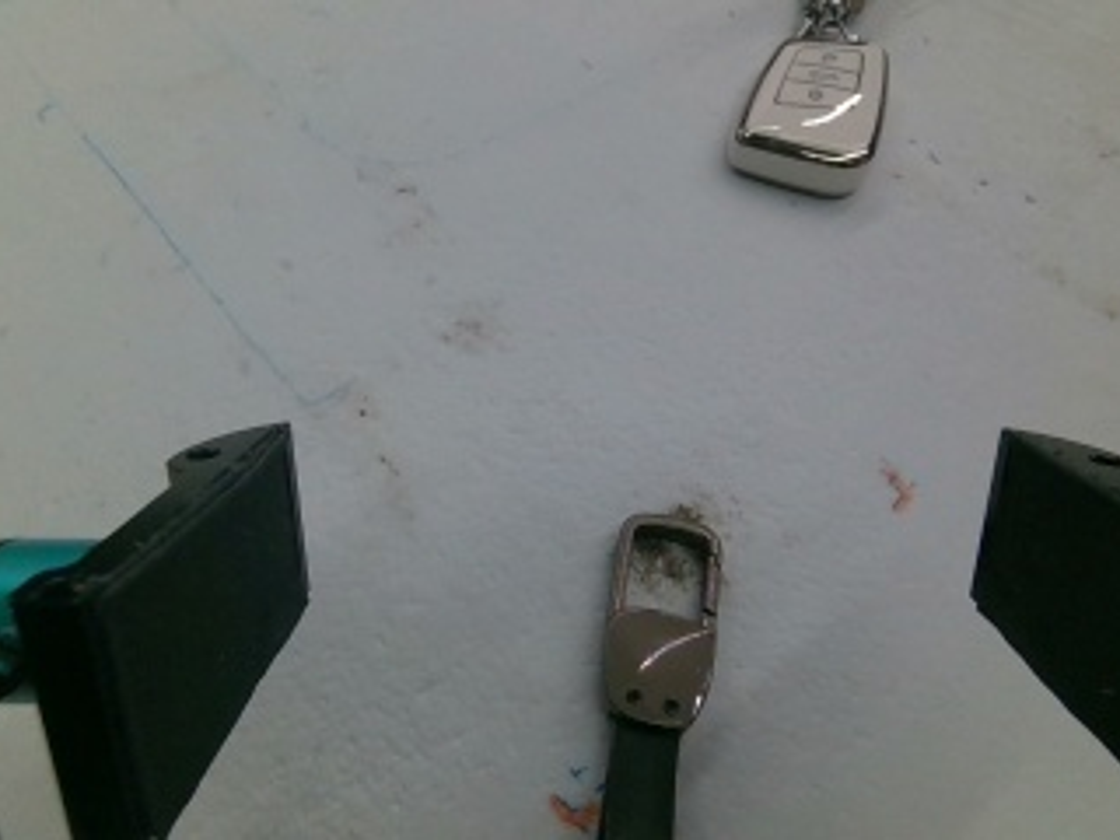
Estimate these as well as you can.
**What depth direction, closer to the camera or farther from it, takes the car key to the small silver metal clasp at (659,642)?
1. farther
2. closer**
2

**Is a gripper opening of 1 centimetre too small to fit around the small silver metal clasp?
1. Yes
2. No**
1

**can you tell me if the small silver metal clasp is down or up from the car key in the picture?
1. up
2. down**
2

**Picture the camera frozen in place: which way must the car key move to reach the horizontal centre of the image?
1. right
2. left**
2

